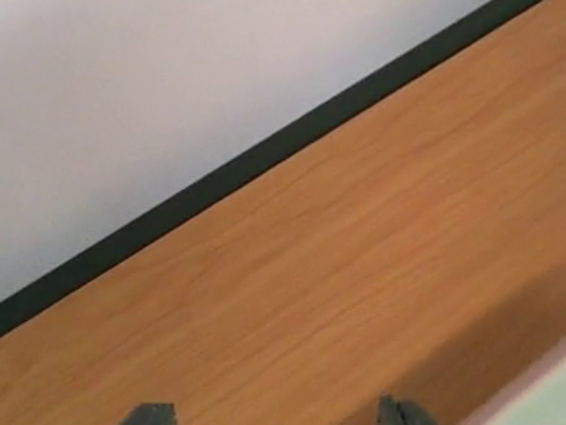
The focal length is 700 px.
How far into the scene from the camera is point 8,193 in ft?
1.113

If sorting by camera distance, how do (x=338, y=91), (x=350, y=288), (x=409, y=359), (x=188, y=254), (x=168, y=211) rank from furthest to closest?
1. (x=338, y=91)
2. (x=168, y=211)
3. (x=188, y=254)
4. (x=350, y=288)
5. (x=409, y=359)

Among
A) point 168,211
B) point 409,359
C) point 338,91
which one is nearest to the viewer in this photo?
point 409,359

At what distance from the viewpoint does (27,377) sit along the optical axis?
0.336m

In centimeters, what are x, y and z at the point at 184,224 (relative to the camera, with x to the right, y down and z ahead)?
(-5.2, 0.6, 37.1)

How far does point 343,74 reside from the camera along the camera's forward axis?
1.374 ft

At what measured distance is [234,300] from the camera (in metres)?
0.341

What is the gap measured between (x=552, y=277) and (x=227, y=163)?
0.599 ft

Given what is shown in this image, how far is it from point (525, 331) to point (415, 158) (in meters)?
0.109

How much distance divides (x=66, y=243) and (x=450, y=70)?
238mm

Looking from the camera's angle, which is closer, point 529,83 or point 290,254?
point 290,254

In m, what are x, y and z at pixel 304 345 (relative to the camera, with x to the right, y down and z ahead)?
(0.010, 0.061, 0.322)

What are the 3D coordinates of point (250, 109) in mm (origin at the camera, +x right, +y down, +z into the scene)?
(-18, -58, 394)

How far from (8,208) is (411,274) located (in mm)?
200

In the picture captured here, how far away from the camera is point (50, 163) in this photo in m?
0.341

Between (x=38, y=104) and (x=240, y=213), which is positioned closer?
(x=38, y=104)

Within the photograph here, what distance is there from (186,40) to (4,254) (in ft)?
0.482

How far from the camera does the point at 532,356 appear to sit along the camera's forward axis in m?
0.302

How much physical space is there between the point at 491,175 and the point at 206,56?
0.157m

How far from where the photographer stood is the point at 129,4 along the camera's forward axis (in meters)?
0.308

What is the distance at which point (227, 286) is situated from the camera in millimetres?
346

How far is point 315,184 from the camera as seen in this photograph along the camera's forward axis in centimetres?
37.2

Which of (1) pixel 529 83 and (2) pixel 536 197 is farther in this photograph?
(1) pixel 529 83
